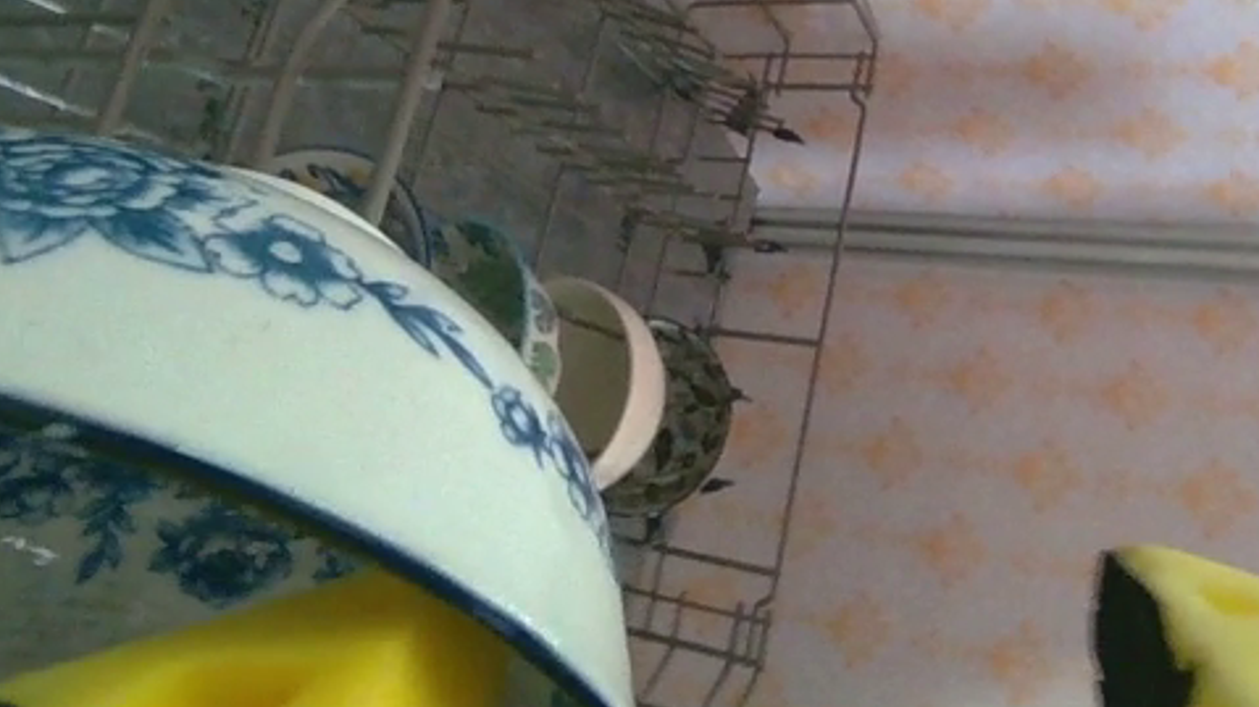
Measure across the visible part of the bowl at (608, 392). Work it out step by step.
Actual size ≈ 9.6 cm
Edges: (600, 288), (618, 479)
Apparent size = sqrt((618 - 600)^2 + (479 - 288)^2) = 192 px
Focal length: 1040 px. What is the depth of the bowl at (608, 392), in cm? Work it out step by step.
Distance from the camera = focal length * actual size / apparent size = 1040 * 9.6 / 192 = 52.0 cm
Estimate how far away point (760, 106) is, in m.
0.761
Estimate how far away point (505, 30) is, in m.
0.615
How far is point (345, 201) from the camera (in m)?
0.413
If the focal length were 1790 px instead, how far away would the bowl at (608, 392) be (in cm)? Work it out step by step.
Distance from the camera = focal length * actual size / apparent size = 1790 * 9.6 / 192 = 89.5 cm
